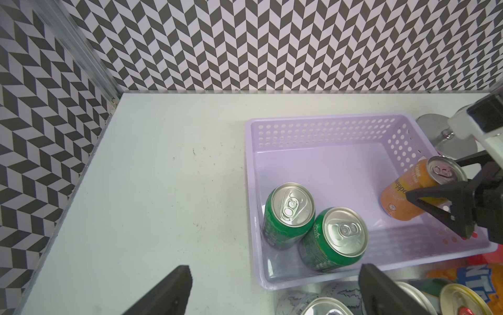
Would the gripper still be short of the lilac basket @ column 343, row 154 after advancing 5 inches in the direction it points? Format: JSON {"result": true}
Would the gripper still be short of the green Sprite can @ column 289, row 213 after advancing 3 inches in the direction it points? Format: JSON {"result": true}
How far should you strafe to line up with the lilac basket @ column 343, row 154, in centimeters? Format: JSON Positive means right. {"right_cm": 17.8}
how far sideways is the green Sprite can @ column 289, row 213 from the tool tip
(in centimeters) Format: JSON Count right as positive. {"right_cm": 2.9}
